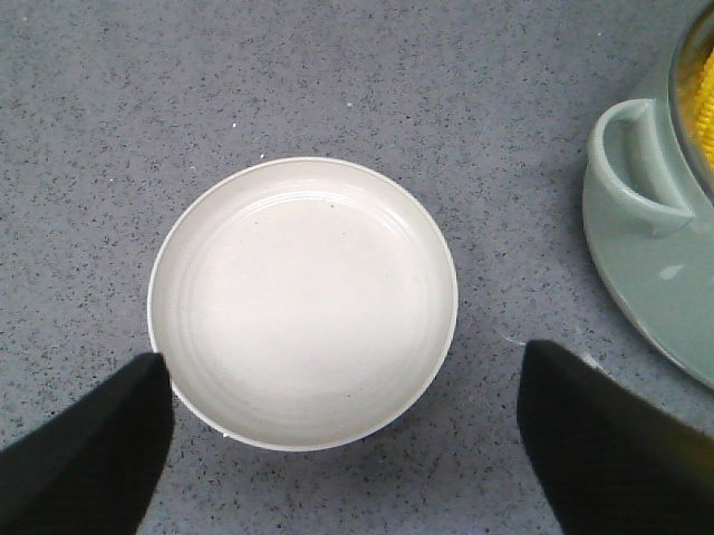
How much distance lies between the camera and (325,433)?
1.056ft

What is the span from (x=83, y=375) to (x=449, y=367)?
0.764ft

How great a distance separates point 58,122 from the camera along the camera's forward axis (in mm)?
444

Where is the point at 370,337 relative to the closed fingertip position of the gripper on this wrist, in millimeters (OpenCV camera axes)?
(18, 29, 236)

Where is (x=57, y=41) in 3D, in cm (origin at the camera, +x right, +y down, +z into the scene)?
(-24.3, -17.5, 48.1)

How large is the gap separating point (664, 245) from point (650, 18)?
29.7cm

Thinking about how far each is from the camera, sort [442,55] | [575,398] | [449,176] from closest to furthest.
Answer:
1. [575,398]
2. [449,176]
3. [442,55]

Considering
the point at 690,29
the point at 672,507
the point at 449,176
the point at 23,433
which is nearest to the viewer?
the point at 672,507

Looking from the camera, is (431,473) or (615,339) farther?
(615,339)

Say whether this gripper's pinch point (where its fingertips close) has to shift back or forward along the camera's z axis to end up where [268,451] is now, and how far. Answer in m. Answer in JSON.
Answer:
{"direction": "forward", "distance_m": 0.214}

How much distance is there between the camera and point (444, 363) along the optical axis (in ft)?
1.174

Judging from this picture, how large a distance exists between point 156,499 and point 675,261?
12.34 inches

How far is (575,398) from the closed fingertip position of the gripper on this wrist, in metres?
0.047

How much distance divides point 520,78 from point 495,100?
0.032 m

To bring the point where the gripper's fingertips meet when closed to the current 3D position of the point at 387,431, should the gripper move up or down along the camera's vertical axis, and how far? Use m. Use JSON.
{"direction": "down", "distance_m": 0.083}

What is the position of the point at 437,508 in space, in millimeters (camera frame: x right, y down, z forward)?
(55, 151, 323)

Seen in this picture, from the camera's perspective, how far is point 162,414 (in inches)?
4.49

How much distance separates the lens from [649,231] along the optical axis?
0.297 meters

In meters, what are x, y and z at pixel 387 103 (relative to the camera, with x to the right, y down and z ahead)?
(0.037, -0.116, 0.450)

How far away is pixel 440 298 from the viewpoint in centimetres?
35.5

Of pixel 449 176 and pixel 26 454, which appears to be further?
pixel 449 176

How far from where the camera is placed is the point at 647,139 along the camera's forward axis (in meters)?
0.288

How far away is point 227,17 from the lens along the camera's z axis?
49.2 cm

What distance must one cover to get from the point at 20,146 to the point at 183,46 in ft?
0.501

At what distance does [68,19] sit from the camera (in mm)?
493
